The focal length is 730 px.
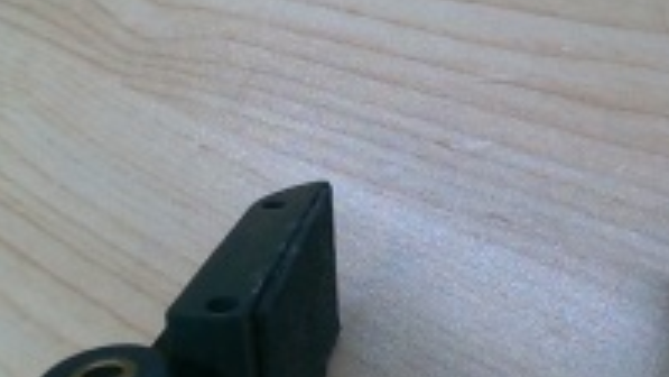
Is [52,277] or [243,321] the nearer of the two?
[243,321]

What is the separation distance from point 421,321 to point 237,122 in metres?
0.049

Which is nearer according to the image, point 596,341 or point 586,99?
point 596,341

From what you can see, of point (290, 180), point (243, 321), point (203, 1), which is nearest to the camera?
point (243, 321)

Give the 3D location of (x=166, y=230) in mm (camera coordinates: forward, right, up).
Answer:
(122, -26, -7)

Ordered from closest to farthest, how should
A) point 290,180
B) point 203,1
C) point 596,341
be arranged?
1. point 596,341
2. point 290,180
3. point 203,1

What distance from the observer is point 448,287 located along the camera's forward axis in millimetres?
110

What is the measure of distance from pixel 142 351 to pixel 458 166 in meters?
0.066

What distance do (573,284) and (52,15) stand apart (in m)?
0.110

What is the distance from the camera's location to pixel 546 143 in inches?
4.75

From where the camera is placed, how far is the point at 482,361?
10.3 centimetres

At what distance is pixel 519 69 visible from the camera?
130 mm

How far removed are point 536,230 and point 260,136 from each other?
5.0cm

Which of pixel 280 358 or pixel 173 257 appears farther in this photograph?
pixel 173 257

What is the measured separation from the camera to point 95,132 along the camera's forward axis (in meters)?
0.135

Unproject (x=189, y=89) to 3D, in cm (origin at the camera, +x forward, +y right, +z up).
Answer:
(13.7, -2.5, 1.8)

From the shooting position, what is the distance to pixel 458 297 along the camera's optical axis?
0.357ft

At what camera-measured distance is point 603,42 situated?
130 mm

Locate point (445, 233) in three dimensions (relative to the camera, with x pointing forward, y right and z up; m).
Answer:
(0.115, 0.018, -0.007)

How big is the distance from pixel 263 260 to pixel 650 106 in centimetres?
8.0

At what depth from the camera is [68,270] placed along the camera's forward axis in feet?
0.398

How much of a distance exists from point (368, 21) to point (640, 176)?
59 millimetres

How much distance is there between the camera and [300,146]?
127 millimetres
